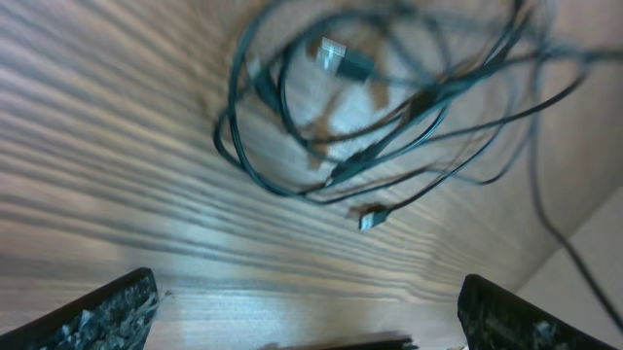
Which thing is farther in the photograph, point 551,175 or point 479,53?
point 551,175

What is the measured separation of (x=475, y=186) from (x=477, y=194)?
0.02m

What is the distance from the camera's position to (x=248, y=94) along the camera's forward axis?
15.5cm

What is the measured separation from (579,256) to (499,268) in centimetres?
31.3

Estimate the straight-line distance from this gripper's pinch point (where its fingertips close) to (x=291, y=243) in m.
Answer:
0.14

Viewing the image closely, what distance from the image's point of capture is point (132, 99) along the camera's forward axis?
13.1 centimetres

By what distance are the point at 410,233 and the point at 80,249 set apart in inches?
10.65

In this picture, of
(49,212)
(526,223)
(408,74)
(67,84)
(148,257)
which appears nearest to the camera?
(67,84)

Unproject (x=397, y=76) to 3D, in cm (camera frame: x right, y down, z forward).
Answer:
(5.3, -6.2, 19.6)

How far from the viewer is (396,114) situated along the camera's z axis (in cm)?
21.4

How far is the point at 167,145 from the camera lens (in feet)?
0.49

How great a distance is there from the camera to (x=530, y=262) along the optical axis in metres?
0.66

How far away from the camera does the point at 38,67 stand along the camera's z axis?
111mm

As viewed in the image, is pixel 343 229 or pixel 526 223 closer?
pixel 343 229

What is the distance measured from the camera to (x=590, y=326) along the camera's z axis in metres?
0.67

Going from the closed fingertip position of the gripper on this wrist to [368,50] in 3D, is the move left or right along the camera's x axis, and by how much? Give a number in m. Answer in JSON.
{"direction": "right", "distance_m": 0.032}

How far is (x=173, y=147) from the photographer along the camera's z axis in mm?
151

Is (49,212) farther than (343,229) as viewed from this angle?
No

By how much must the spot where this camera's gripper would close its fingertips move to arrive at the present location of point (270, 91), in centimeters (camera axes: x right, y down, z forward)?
(-2.0, -7.6, 6.5)

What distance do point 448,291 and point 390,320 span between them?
117mm

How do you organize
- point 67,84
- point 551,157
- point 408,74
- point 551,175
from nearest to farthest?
point 67,84 → point 408,74 → point 551,157 → point 551,175

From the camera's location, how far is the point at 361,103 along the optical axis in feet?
0.64

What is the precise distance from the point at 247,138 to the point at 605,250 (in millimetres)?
879

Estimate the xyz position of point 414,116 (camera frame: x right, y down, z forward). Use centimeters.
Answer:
(7.2, -4.3, 22.4)

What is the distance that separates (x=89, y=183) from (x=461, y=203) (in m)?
0.33

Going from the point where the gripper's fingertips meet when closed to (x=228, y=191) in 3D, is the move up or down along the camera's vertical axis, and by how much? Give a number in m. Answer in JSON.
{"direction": "up", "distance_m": 0.025}

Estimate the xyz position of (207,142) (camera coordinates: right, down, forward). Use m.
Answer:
(-0.052, -0.017, 0.158)
